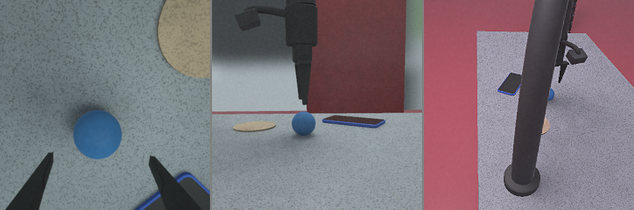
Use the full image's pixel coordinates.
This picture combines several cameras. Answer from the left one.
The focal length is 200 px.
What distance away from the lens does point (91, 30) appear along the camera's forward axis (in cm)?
19.4

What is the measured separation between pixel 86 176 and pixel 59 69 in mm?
130

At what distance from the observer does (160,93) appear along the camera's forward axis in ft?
0.716

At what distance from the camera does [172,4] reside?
0.618ft

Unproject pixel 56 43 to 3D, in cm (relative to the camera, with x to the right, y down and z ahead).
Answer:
(-4.6, -6.0, 19.5)

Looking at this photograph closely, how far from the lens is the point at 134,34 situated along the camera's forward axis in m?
0.198

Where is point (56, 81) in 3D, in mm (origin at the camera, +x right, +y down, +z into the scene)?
(-50, -24, 207)

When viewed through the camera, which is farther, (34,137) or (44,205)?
(44,205)

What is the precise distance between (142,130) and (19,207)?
158mm

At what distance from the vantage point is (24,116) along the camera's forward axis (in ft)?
0.709

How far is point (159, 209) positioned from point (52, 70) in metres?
0.209

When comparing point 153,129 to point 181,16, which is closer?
point 181,16

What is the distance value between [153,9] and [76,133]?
135 millimetres

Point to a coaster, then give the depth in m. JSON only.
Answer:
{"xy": [196, 36], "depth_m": 0.199}

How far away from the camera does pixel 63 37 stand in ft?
0.637

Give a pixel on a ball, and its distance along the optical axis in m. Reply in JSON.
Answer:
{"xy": [97, 134], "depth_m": 0.178}

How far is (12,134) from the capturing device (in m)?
0.222

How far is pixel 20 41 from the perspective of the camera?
0.631ft

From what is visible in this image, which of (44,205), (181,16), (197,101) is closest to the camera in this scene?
(181,16)
